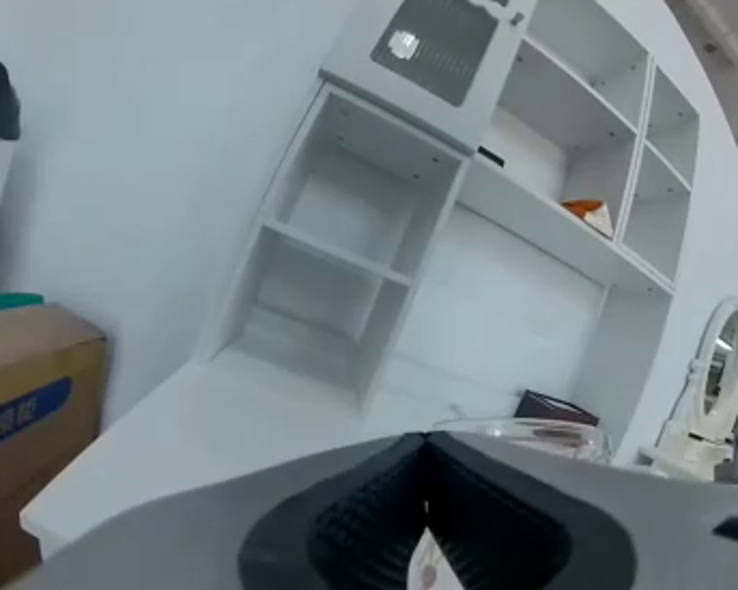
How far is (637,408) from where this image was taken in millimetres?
683

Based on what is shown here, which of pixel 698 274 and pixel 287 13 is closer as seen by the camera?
pixel 287 13

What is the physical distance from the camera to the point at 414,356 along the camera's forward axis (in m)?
0.803

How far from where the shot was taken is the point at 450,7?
48.3 cm

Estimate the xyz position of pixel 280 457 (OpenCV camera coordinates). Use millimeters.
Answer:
(-106, 190, 362)

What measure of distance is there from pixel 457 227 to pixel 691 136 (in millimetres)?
861

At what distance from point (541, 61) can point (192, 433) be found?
0.904m

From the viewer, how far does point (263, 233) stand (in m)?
0.530

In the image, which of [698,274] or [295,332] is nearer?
[295,332]

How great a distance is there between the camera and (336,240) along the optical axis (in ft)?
2.444

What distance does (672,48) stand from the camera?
0.830 metres

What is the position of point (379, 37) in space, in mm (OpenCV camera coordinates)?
(5, -442, 467)

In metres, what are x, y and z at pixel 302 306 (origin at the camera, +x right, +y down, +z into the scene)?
(-0.156, 0.028, 0.761)

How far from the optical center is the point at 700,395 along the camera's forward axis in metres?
1.033

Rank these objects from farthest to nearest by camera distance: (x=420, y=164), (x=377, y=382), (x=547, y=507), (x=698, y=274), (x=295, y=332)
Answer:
(x=698, y=274) → (x=295, y=332) → (x=420, y=164) → (x=377, y=382) → (x=547, y=507)

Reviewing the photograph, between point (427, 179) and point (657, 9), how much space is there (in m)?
1.557

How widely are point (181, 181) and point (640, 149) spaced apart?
1056 millimetres

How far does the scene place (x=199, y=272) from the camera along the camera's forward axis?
0.623m

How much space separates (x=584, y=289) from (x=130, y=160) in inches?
48.63

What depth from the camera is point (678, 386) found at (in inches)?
41.08

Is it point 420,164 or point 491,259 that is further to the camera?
point 491,259

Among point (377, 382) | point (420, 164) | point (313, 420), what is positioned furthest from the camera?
point (420, 164)

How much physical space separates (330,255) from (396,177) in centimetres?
33.9
